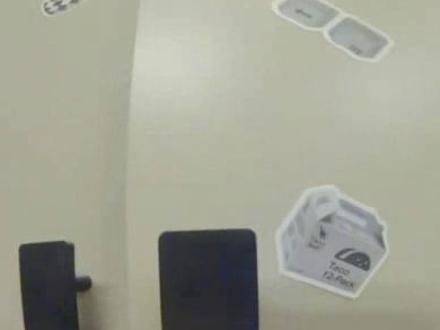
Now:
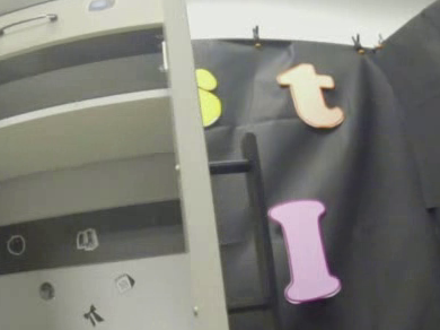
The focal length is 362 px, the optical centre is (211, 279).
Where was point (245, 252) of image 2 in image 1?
hidden
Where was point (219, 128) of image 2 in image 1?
hidden
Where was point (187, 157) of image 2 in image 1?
moved
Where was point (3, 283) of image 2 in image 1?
hidden
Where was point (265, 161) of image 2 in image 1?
hidden
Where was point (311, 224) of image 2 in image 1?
out of view
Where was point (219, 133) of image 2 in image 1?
hidden
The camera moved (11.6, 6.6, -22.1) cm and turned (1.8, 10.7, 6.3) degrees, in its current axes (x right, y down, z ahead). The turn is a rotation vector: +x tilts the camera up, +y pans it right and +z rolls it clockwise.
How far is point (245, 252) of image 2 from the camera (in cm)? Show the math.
Same point in image 1: hidden, so can't triangulate
Depth by eye ~ 94.4 cm
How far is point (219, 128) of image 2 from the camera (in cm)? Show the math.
Same point in image 1: hidden, so can't triangulate
Depth by eye ~ 98.6 cm
